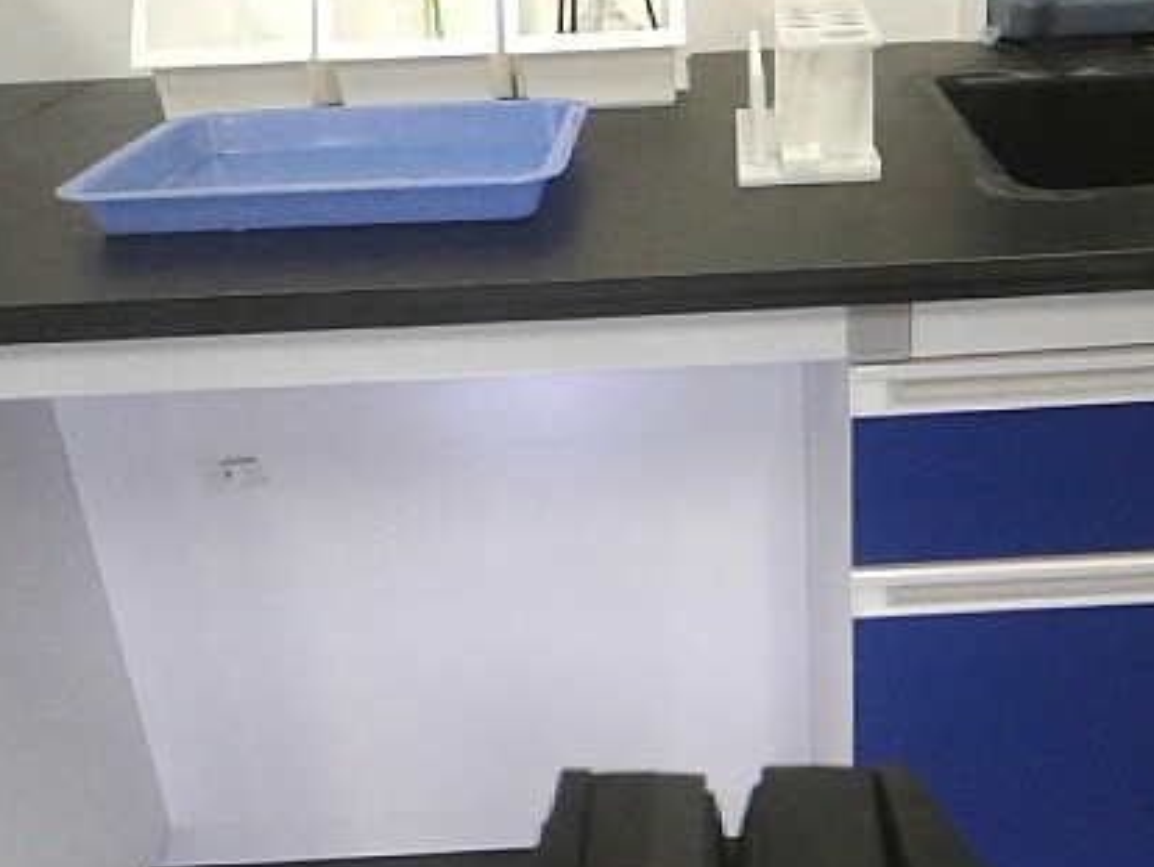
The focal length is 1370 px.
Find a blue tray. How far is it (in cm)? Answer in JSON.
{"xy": [202, 168], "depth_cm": 106.9}
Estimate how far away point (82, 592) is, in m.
1.26
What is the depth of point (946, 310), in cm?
81.7
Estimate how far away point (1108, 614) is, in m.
0.92
